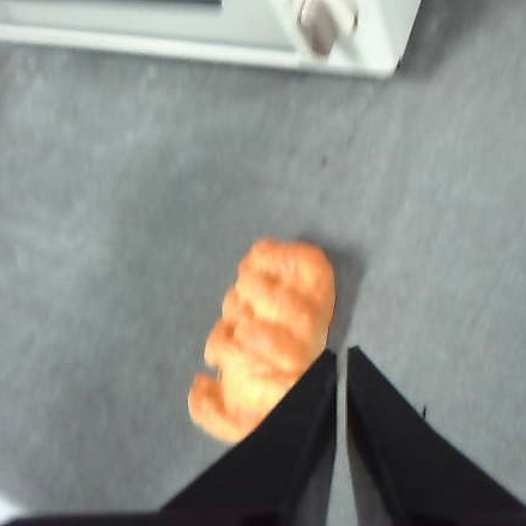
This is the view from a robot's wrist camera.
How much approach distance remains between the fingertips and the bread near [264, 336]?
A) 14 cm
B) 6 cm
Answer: A
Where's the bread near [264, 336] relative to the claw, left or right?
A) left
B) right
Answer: A
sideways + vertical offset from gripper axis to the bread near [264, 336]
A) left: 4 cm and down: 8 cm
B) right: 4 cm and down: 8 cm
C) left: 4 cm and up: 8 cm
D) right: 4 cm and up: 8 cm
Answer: A
